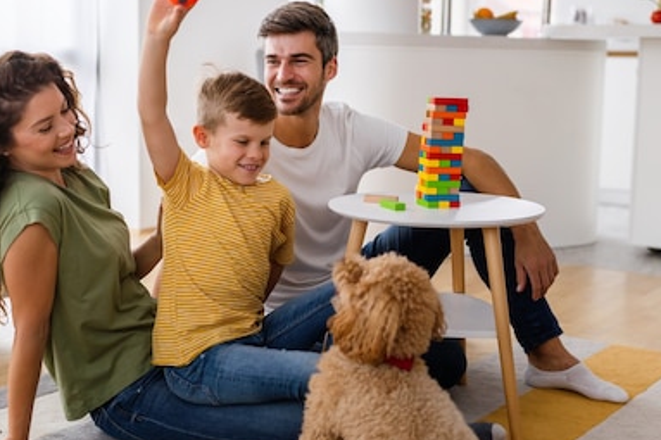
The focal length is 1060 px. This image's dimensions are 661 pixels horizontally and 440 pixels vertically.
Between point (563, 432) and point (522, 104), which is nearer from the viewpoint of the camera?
point (563, 432)

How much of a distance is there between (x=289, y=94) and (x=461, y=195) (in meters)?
0.44

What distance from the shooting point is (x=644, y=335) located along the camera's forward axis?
3003 mm

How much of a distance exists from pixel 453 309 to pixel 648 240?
228 cm

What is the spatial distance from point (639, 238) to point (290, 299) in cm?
241

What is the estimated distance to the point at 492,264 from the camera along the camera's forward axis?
6.68 feet

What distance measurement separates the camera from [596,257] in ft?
13.8

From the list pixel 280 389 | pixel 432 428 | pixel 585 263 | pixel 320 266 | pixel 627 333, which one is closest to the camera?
pixel 432 428

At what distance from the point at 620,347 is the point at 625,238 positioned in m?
1.94

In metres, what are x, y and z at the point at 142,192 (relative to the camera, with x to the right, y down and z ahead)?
(-0.85, -0.12, 4.82)

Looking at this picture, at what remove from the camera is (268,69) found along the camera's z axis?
87.9 inches

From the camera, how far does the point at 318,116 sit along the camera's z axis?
7.54 feet

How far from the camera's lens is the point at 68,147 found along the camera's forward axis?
1898mm

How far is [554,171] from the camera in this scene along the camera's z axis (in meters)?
4.34

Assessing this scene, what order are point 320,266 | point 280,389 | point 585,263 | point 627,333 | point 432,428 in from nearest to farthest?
point 432,428 < point 280,389 < point 320,266 < point 627,333 < point 585,263

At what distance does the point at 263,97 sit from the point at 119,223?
1.34ft

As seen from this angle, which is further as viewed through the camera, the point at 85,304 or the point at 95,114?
the point at 95,114

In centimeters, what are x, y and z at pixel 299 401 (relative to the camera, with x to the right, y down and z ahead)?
(-6, 32, 190)

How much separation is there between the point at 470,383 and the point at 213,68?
986 mm

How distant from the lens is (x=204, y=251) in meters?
1.90

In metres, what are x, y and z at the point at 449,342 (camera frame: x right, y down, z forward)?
(0.26, 0.27, 2.33)

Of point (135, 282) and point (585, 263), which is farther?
point (585, 263)

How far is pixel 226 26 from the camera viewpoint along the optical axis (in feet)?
16.7
